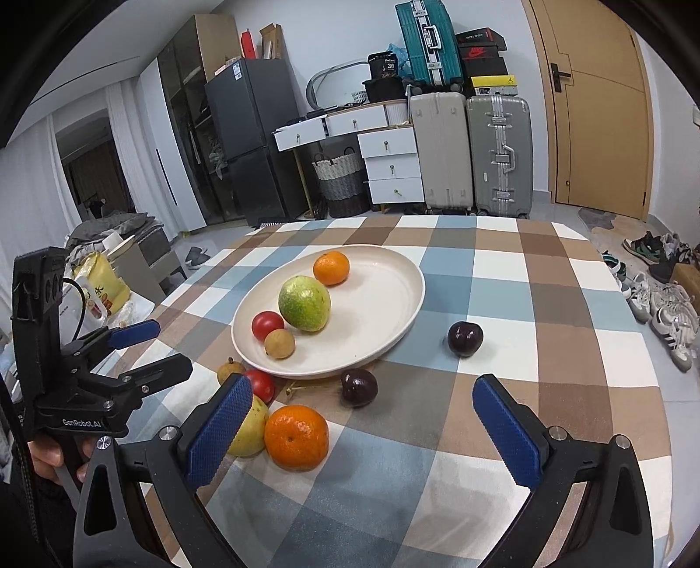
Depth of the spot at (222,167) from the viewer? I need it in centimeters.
Looks like 206.0 centimetres.
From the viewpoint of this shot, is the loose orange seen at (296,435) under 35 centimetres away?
yes
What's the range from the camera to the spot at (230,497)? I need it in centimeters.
13.6 centimetres.
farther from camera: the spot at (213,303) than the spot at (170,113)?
no
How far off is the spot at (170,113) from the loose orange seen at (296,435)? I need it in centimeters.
About 340.7 centimetres.
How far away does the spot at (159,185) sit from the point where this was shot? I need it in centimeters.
Somewhere near 246.5 centimetres.
